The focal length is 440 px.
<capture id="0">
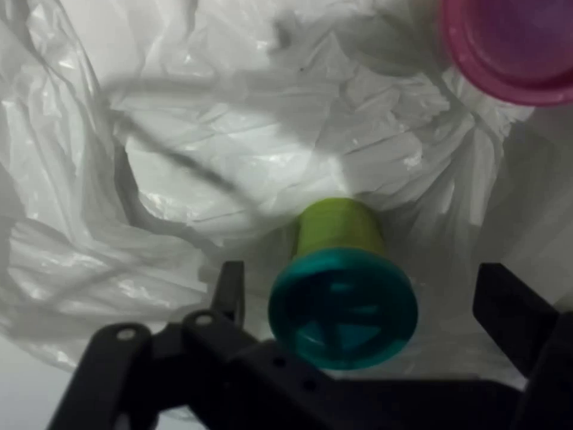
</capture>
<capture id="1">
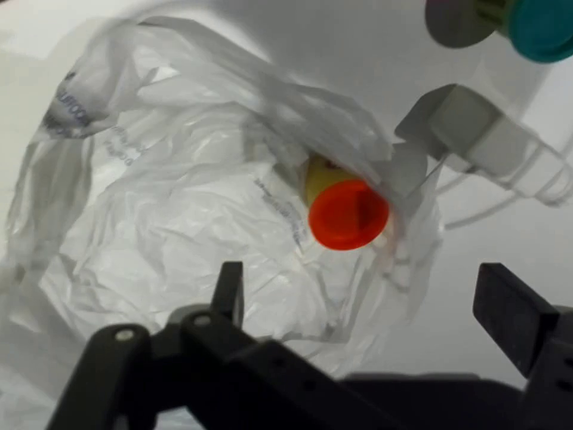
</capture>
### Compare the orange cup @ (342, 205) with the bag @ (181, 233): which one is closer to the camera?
orange cup

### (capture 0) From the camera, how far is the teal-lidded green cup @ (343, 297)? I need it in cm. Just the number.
15

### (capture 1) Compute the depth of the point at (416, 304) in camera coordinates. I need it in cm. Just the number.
42

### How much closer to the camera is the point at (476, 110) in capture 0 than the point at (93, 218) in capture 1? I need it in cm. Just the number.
13

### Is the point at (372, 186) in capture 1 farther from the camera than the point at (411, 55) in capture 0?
yes

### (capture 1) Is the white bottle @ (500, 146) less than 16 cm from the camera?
no

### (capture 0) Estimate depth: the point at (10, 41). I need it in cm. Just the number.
15

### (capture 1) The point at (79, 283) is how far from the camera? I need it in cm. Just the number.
32

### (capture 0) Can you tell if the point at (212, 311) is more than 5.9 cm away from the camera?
yes

